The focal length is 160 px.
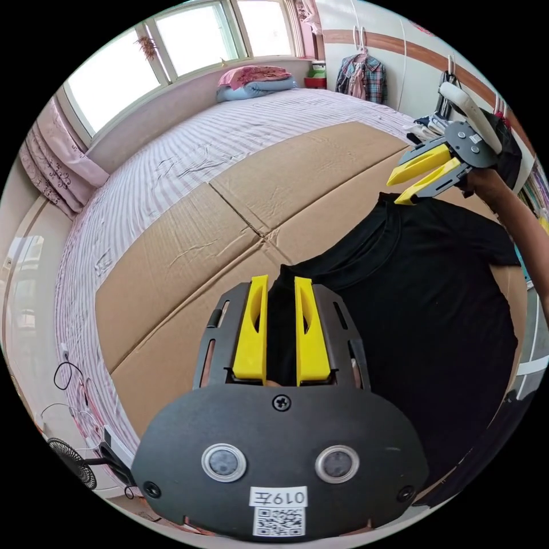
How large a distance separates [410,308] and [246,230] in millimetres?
338

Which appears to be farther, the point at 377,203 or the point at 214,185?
the point at 214,185

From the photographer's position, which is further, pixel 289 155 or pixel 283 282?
pixel 289 155

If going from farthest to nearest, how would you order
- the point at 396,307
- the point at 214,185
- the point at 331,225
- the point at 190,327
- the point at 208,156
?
the point at 208,156, the point at 214,185, the point at 331,225, the point at 190,327, the point at 396,307

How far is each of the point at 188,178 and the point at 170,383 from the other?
0.665 m

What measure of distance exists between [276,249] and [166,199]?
1.648 feet

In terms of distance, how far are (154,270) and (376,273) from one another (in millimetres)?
471

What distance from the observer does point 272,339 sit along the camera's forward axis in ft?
0.764

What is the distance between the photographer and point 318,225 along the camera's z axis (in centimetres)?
30.2

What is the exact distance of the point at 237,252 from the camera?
0.999ft

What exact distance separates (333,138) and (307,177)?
28.5cm

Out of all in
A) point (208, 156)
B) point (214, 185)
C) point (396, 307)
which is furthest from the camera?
point (208, 156)

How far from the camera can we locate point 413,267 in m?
0.233

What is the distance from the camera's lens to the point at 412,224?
263 millimetres

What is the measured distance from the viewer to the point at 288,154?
0.405 metres

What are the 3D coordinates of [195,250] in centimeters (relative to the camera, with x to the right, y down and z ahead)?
(-17.7, -6.0, 32.2)

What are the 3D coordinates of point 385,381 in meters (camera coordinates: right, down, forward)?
(0.162, 0.154, 0.179)

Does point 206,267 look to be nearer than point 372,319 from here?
No

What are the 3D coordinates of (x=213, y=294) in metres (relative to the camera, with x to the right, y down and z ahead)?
(-0.116, 0.029, 0.283)

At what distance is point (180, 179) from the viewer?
511mm

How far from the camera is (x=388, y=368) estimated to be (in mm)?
185

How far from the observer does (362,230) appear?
27.6 centimetres

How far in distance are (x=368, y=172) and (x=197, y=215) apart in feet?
1.549
